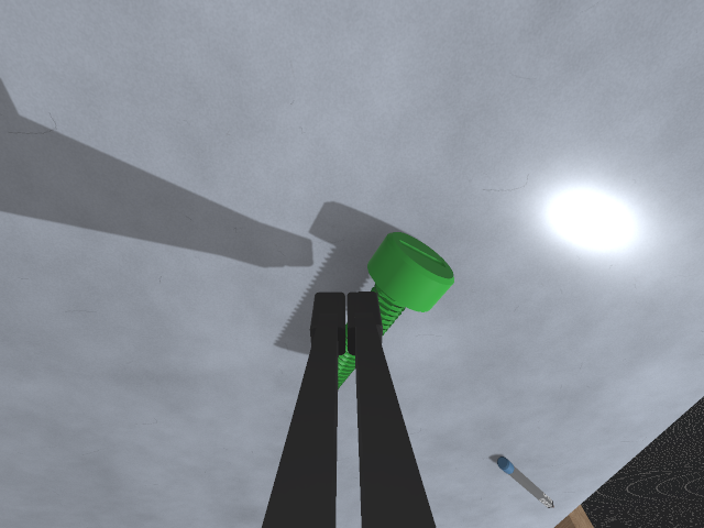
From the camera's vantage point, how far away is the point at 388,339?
15.5 centimetres

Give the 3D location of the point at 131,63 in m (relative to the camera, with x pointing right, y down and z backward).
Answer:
(-0.067, -0.061, -0.091)

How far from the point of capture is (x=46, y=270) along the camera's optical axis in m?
0.127

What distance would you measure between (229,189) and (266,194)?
0.045ft

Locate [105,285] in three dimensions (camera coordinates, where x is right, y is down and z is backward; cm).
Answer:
(-10.9, 0.9, -13.2)

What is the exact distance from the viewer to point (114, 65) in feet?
0.300

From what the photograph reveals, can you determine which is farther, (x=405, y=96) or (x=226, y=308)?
(x=226, y=308)

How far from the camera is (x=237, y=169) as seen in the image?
10.9cm

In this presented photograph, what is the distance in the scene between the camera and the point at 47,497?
0.226m

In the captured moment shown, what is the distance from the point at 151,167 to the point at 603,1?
153 millimetres

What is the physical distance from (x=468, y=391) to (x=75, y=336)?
0.211 meters

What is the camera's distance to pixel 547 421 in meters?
0.199

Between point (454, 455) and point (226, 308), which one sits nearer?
point (226, 308)

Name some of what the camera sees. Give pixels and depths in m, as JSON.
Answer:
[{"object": "pencil", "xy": [524, 481], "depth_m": 0.225}, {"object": "bolt", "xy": [402, 284], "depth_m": 0.102}]

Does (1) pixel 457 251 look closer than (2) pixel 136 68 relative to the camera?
No

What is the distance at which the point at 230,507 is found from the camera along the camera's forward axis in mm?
246

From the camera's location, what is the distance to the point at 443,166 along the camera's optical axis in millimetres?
111

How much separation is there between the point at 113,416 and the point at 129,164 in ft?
0.521
